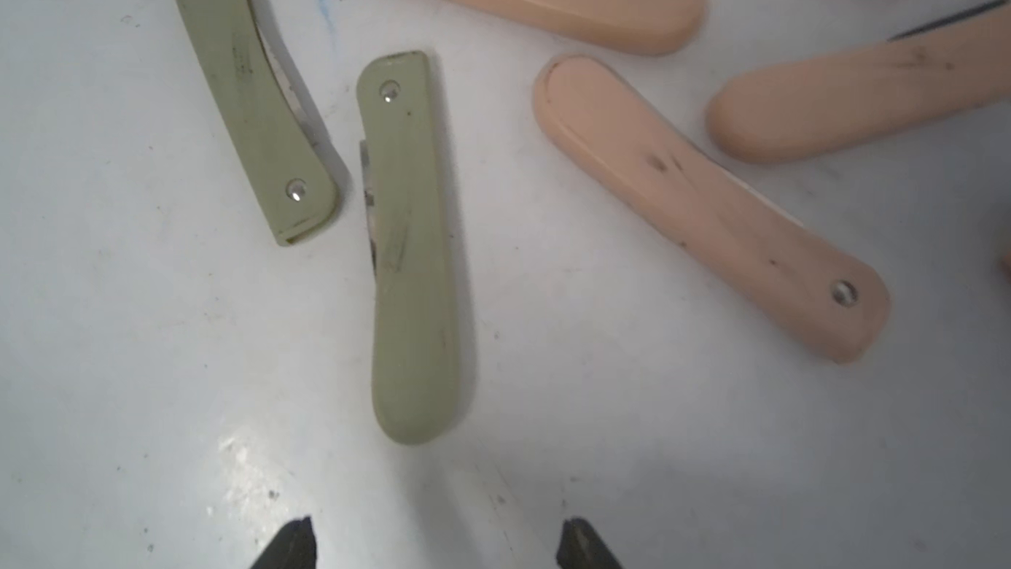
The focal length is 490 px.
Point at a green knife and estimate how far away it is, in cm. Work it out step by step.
Location: (261, 110)
Edges: (216, 101), (283, 72)
Span in pixels = √((283 − 216)² + (101 − 72)²) = 73 px
Actual span ≈ 2.1 cm
Depth = focal length × actual span ÷ span in pixels = 490 × 2.1 ÷ 73 = 14.1 cm
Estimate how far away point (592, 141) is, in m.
0.13
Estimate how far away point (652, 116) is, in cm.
12.6
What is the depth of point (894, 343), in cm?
11.8
